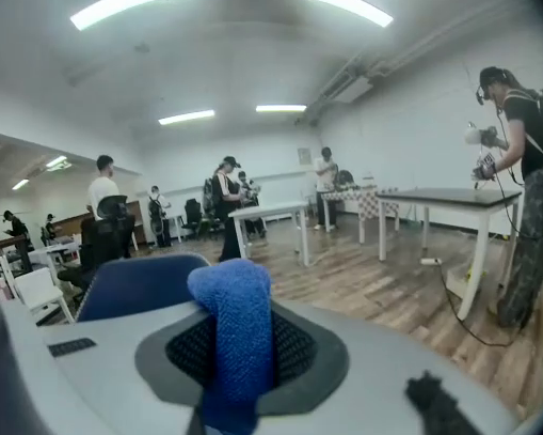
Prompt: Nearer to camera: the spot at (128,118), or the spot at (262,210)? Reply in plain English.
Response: Of the two, the spot at (128,118) and the spot at (262,210), the one nearest the camera is the spot at (262,210).

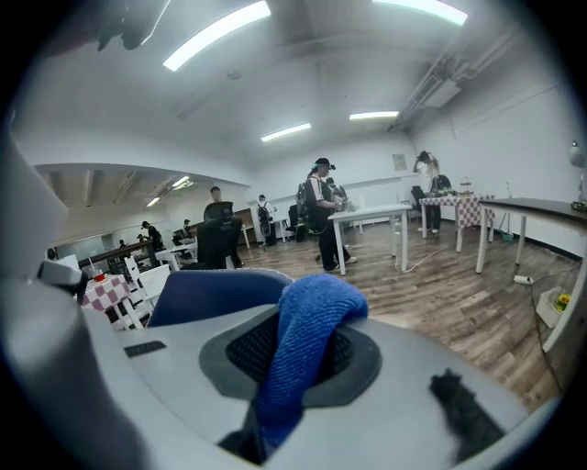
Prompt: Nearer to camera: the chair at (215,292), or the spot at (287,132)? Reply in plain English.
Response: Of the two, the chair at (215,292) and the spot at (287,132), the one nearest the camera is the chair at (215,292).

